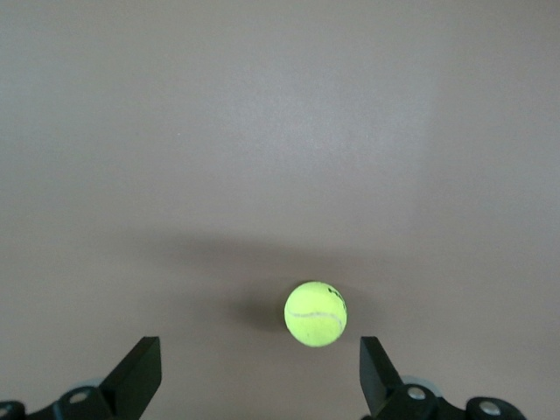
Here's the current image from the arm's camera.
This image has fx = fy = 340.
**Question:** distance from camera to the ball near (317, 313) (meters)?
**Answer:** The depth is 0.340 meters.

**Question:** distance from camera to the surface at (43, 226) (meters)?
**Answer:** The depth is 0.381 meters.

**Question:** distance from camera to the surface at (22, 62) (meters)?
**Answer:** The depth is 0.363 meters.

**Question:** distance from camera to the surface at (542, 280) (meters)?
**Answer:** The depth is 0.385 meters.

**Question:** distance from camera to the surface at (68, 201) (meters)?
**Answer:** The depth is 0.378 meters.

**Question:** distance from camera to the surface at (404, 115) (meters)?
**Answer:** The depth is 0.366 meters.

